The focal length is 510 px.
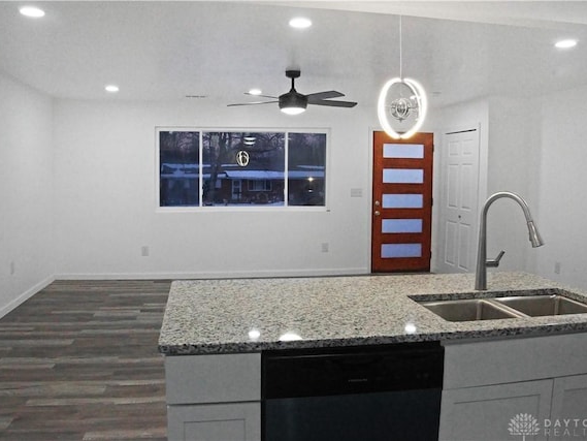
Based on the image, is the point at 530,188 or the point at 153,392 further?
the point at 530,188

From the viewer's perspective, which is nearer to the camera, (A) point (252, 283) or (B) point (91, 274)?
(A) point (252, 283)

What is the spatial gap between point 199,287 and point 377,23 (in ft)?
6.31

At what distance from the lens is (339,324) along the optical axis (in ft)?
5.85

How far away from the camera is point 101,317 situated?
4869 mm

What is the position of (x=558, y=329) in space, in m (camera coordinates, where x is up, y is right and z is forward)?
(-0.39, 0.94, 1.82)

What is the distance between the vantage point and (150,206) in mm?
6537

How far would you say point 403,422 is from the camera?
1738mm

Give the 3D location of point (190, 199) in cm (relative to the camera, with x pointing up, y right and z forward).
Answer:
(27, -136, 679)

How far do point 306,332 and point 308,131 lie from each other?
17.6 feet

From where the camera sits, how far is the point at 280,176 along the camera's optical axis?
692cm

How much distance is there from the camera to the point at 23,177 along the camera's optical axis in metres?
5.29

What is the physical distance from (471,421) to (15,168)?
16.0 ft

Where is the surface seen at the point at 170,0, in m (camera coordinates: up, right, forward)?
(1.17, -0.65, 2.74)

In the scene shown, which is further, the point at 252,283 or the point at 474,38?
the point at 474,38

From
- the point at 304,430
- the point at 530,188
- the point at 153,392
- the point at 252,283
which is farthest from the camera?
the point at 530,188

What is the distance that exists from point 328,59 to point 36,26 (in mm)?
2057

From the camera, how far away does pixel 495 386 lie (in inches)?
70.9

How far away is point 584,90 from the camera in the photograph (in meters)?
5.12

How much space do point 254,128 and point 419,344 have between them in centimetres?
531

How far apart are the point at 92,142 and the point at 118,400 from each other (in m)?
4.12

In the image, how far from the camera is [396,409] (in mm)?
1728

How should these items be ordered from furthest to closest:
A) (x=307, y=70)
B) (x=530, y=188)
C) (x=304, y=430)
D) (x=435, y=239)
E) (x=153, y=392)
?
1. (x=435, y=239)
2. (x=530, y=188)
3. (x=307, y=70)
4. (x=153, y=392)
5. (x=304, y=430)
